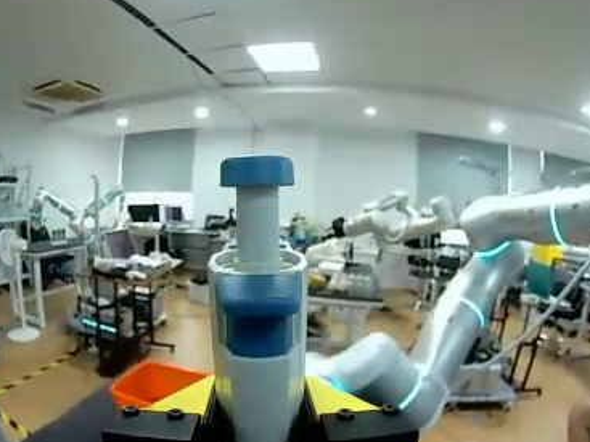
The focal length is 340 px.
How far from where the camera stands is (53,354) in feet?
6.650

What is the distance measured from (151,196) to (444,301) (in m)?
5.895

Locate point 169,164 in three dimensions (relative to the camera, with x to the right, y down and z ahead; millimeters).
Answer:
(-2179, -1023, 5683)

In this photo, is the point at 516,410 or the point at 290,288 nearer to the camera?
the point at 290,288

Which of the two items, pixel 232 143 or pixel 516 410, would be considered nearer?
pixel 516 410

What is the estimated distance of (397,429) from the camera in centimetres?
6.8

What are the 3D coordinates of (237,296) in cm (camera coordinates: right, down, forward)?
(-1.3, 1.7, 7.6)

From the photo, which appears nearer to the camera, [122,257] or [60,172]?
[122,257]

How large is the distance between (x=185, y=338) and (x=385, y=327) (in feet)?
6.840

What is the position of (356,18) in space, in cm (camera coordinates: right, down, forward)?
(49.4, -153.1, 222.9)

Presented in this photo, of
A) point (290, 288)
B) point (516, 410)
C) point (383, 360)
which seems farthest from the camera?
point (516, 410)

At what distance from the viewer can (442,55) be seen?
2625 mm

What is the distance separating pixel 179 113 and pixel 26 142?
238.2 cm

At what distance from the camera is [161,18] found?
84.27 inches

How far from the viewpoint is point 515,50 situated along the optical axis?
217.6 centimetres

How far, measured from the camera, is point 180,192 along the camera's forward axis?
5674mm

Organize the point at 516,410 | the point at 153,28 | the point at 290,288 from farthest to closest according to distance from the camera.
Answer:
the point at 153,28 → the point at 516,410 → the point at 290,288

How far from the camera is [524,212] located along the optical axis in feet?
1.687

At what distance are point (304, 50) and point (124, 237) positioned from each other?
2.174 meters

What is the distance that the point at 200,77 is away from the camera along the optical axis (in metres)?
3.529

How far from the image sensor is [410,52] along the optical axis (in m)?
2.682

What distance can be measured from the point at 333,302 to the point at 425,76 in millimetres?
2682

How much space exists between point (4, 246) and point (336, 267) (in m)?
2.743
